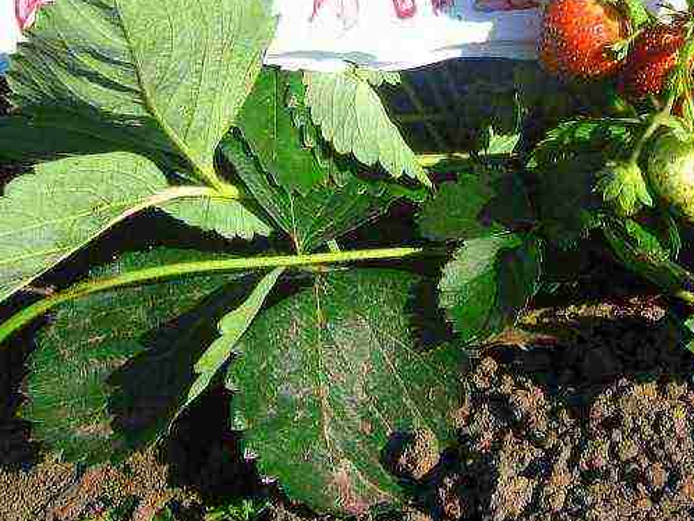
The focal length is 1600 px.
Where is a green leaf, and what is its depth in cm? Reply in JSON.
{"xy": [147, 50], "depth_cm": 40.3}
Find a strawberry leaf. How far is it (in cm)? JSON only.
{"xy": [126, 358], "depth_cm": 43.7}
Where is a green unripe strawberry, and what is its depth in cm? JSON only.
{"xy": [691, 174], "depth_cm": 38.6}
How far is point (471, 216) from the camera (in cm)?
42.8
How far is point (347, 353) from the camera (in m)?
0.429
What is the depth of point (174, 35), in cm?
40.6
